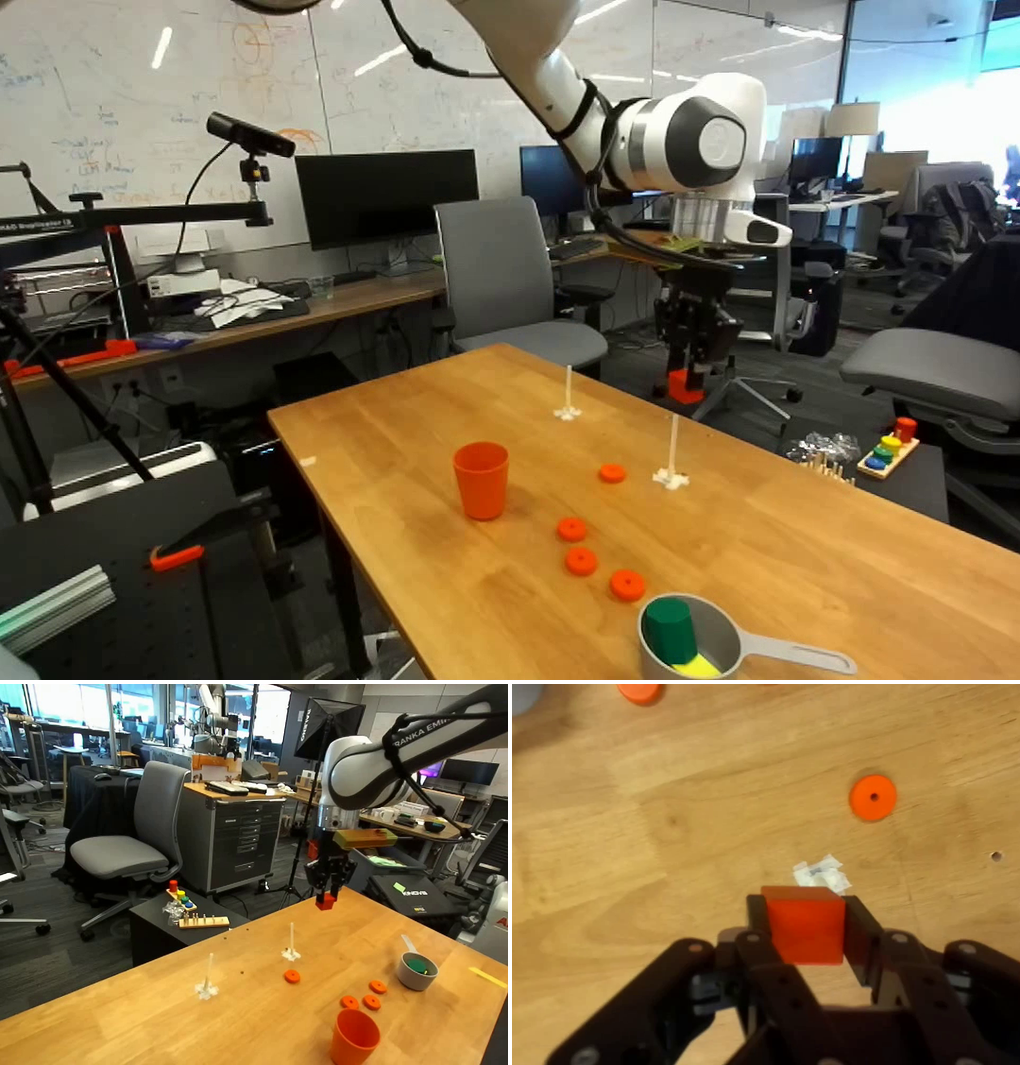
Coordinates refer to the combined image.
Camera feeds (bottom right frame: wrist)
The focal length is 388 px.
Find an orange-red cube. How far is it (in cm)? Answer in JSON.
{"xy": [806, 931], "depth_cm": 15.9}
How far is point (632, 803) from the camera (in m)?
0.338
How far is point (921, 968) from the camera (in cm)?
10.3
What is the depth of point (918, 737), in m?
0.321
